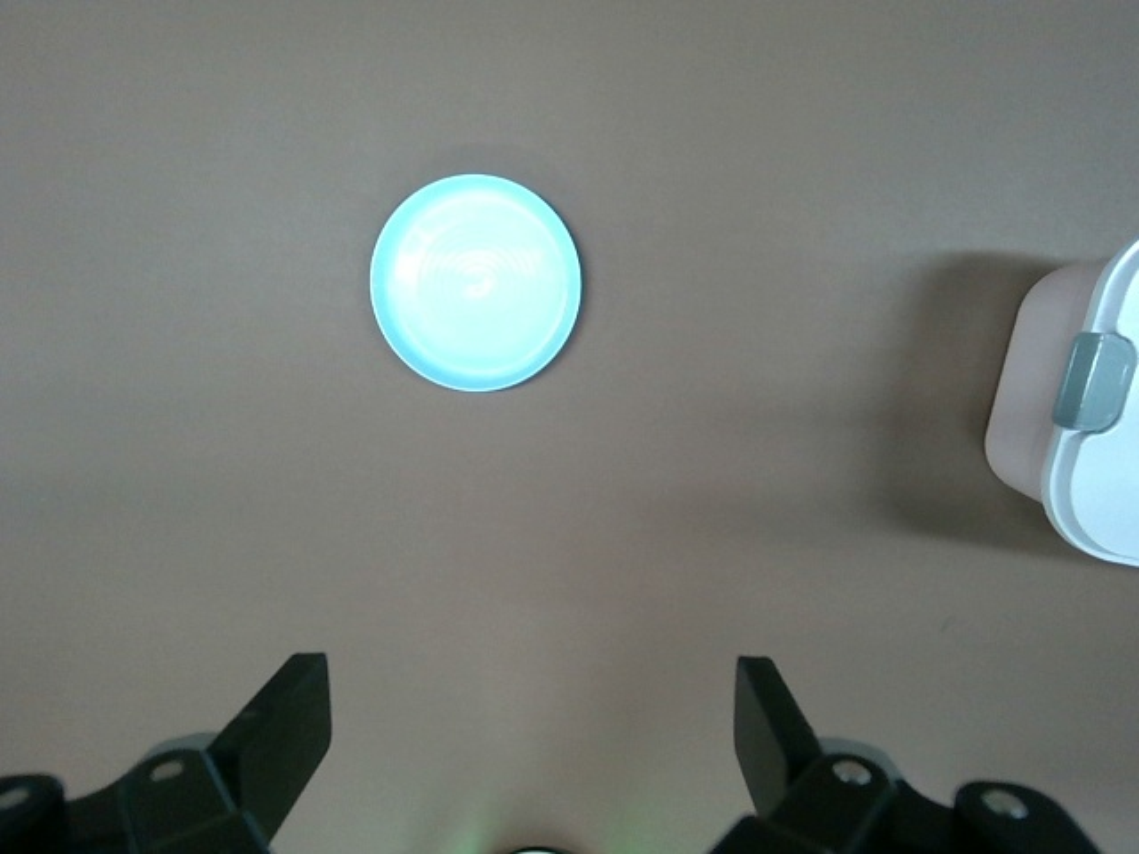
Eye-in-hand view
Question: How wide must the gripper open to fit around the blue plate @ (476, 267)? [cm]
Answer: Approximately 18.4 cm

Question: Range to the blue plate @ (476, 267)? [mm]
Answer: Approximately 606 mm

